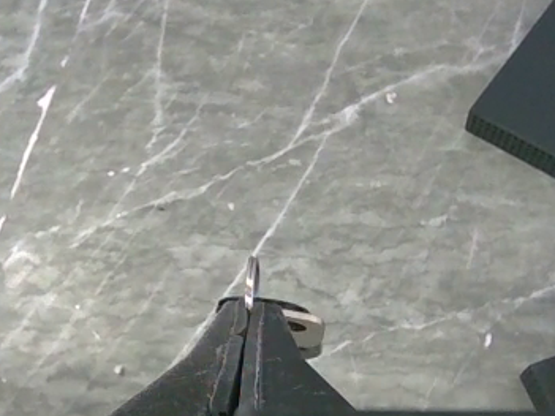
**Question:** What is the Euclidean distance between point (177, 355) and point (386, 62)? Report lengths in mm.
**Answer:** Looks like 262 mm.

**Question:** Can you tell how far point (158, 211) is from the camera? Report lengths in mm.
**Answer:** 477 mm from the camera.

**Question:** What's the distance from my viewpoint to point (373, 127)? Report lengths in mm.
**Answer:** Approximately 491 mm.

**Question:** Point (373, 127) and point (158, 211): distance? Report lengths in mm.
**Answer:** roughly 163 mm

